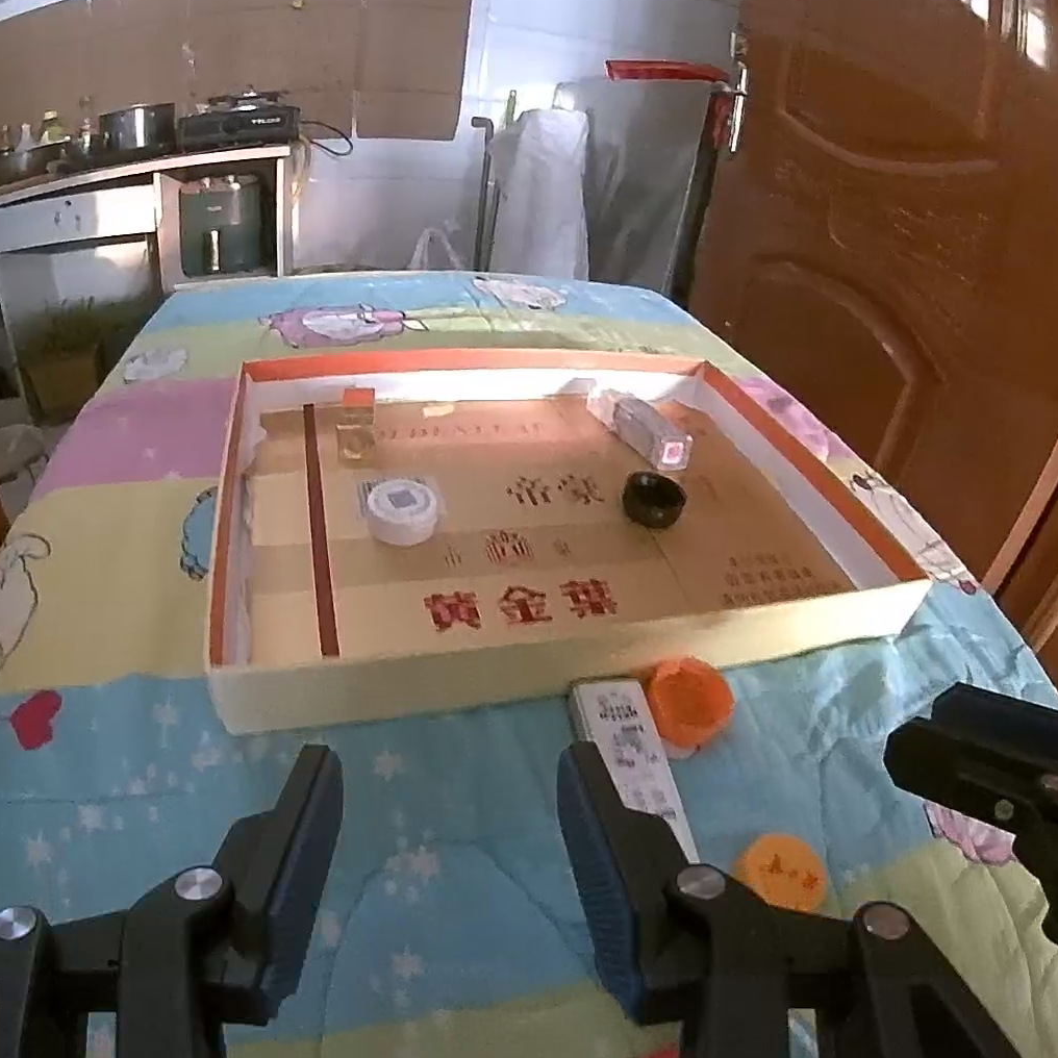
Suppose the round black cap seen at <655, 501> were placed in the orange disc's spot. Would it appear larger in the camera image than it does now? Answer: Yes.
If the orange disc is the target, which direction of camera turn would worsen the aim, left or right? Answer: Left.
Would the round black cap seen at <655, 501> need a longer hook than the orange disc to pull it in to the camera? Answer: Yes.
